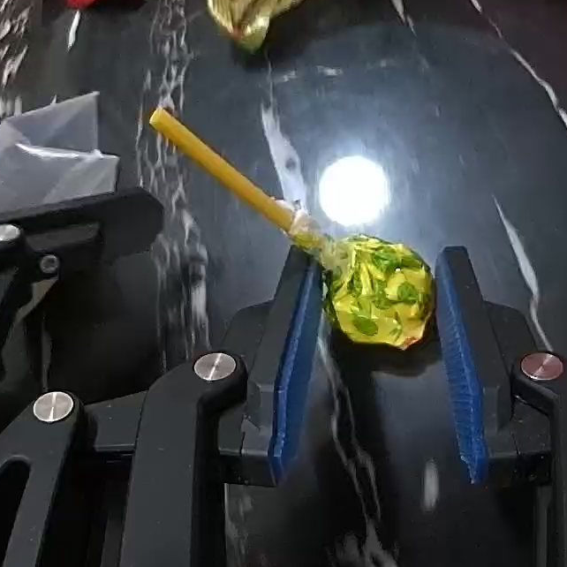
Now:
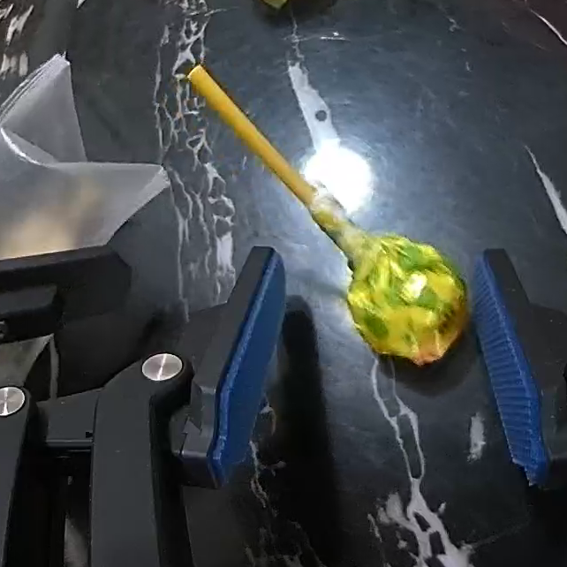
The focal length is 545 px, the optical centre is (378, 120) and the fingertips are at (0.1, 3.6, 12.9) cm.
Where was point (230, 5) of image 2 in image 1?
[209, 49]
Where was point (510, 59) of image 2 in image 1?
[481, 102]
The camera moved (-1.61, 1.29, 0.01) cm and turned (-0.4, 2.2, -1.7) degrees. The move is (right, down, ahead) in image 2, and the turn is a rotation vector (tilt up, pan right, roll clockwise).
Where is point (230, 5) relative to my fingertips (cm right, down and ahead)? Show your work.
Match in image 1: (209, 49)
Lens distortion: small
With the camera's turn undone = (209, 49) rotated by (0.4, -2.2, 1.7) degrees = (188, 39)
Shift in x = 188 − 230 = -42 px
Pixels from centre = 188 − 378 = -190 px
Depth = (focal length × move right − pixels from centre × move ahead) ÷ shift = (545 × (-1.61) − (-190) × 0.01) ÷ (-42) = (-877.45 − (-1.9)) ÷ (-42) = -875.55 ÷ (-42) = 20.8 cm
Right of the camera ≈ -5.9 cm
Down from the camera ≈ -4.6 cm
Offset = (right, down, depth) − fingertips = (-5.9, -4.6, 20.8) − (0.1, 3.6, 12.9) = (-6.0, -8.2, 7.9) cm
Would the fingertips close on that exact spot? no
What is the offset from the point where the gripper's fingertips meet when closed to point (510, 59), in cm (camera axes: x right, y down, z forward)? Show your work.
Match in image 1: (481, 102)
Lens distortion: small
With the camera's turn undone = (481, 102) rotated by (0.4, -2.2, 1.7) degrees = (460, 101)
Shift in x = 460 − 510 = -50 px
Pixels from centre = 460 − 378 = 82 px
Depth = (focal length × move right − pixels from centre × move ahead) ÷ shift = (545 × (-1.61) − 82 × 0.01) ÷ (-50) = (-877.45 − 0.82) ÷ (-50) = -878.27 ÷ (-50) = 17.6 cm
Right of the camera = (x − centre x) × depth ÷ focal length = (510 − 378) × 17.6 ÷ 545 = 4.3 cm
Down from the camera = (y − centre y) × depth ÷ focal length = (59 − 120) × 17.6 ÷ 545 = -2.0 cm
Offset = (right, down, depth) − fingertips = (4.3, -2.0, 17.6) − (0.1, 3.6, 12.9) = (4.2, -5.6, 4.7) cm
Would the fingertips close on that exact spot? no
